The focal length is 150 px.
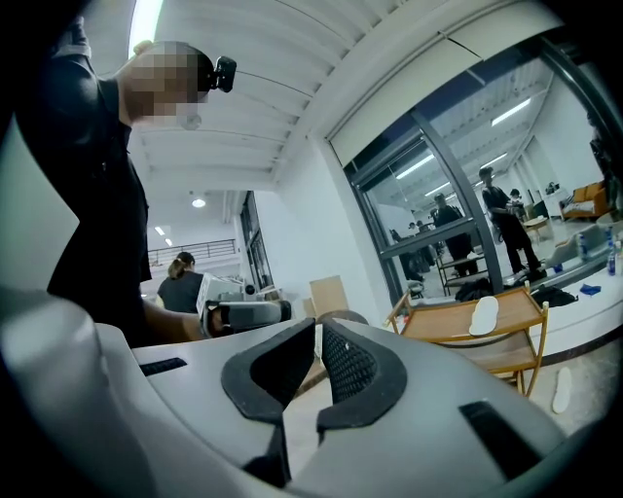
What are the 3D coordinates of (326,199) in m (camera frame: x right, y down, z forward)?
(0.105, -0.497, 1.456)

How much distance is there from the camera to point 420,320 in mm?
635

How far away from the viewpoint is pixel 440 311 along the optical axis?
61.1 cm

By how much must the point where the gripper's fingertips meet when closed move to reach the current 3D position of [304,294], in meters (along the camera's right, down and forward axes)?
(-0.166, 0.602, 1.959)

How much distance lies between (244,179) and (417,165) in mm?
2234

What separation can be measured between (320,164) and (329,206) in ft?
1.577

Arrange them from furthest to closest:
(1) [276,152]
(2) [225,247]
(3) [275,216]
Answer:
(2) [225,247]
(3) [275,216]
(1) [276,152]

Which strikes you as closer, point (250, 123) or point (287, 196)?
point (250, 123)

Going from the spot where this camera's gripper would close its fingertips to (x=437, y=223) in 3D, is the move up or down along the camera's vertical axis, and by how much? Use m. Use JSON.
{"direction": "up", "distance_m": 0.254}

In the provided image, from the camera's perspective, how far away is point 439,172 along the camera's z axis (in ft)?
2.884

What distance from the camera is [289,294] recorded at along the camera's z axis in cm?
245.3

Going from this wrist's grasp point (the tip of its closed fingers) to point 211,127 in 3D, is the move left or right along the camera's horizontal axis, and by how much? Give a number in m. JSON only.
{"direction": "left", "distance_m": 1.183}

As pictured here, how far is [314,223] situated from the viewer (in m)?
1.659

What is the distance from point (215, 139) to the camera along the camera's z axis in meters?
1.354

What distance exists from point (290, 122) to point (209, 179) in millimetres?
1366

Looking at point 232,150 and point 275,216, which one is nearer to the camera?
point 232,150

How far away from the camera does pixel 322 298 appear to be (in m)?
1.705

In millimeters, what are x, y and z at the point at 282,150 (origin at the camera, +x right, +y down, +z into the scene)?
(-485, -1430, 1884)

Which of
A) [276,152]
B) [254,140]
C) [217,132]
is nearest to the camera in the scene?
[217,132]

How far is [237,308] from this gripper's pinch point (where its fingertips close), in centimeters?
9.0

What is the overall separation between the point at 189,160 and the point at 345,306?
2.671 meters

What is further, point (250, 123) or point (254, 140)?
point (254, 140)

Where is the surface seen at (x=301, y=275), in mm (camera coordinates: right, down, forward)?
(-212, 383, 2062)

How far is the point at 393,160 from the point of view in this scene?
111.0 centimetres

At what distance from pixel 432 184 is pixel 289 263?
2.038m

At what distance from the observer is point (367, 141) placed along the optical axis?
3.885 ft

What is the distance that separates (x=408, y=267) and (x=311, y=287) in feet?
4.073
